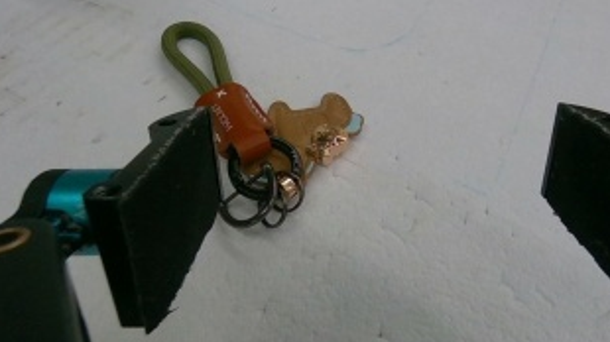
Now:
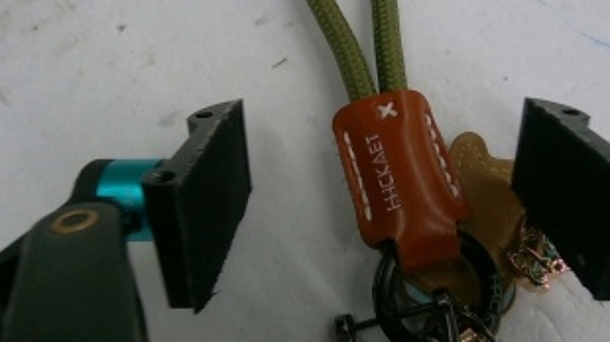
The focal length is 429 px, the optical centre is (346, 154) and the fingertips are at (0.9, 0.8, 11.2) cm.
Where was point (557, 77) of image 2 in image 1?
[329, 70]
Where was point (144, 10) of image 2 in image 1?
[72, 91]
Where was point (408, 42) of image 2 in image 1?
[237, 72]
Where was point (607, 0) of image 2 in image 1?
[352, 31]
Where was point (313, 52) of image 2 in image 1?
[181, 89]
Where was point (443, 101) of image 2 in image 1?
[263, 94]
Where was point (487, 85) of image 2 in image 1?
[287, 82]
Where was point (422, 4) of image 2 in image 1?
[243, 55]
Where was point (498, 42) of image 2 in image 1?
[291, 62]
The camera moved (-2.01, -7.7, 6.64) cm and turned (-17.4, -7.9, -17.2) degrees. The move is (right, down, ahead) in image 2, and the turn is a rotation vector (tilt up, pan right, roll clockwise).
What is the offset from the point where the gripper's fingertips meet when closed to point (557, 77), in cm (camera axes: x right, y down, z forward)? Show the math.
In image 1: (329, 70)
Lens distortion: small
With the camera's turn undone = (329, 70) rotated by (17.4, 7.9, 17.2) degrees = (440, -70)
Shift in y = -70 - 77 = -147 px
Pixels from centre = -70 - 154 = -224 px
Depth = (focal length * move down - pixels from centre * move ahead) / shift = (429 * (-7.7) - (-224) * 6.64) / (-147) = (-3303.3 - (-1487.36)) / (-147) = -1815.94 / (-147) = 12.4 cm
Right of the camera = (x - centre x) * depth / focal length = (557 - 346) * 12.4 / 429 = 6.1 cm
Down from the camera = (y - centre y) * depth / focal length = (77 - 154) * 12.4 / 429 = -2.2 cm
From the fingertips = (right, down, depth) - fingertips = (6.1, -2.2, 12.4) - (0.9, 0.8, 11.2) = (5.2, -3.0, 1.2) cm
Between the fingers? no
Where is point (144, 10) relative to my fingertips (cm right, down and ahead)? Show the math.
In image 1: (72, 91)
Lens distortion: small
With the camera's turn undone = (72, 91) rotated by (17.4, 7.9, 17.2) degrees = (172, -118)
Shift in y = -118 - 10 = -128 px
Pixels from centre = -118 - 154 = -272 px
Depth = (focal length * move down - pixels from centre * move ahead) / shift = (429 * (-7.7) - (-272) * 6.64) / (-128) = (-3303.3 - (-1806.08)) / (-128) = -1497.22 / (-128) = 11.7 cm
Right of the camera = (x - centre x) * depth / focal length = (144 - 346) * 11.7 / 429 = -5.5 cm
Down from the camera = (y - centre y) * depth / focal length = (10 - 154) * 11.7 / 429 = -3.9 cm
From the fingertips = (right, down, depth) - fingertips = (-5.5, -3.9, 11.7) - (0.9, 0.8, 11.2) = (-6.4, -4.7, 0.5) cm
Between the fingers? no
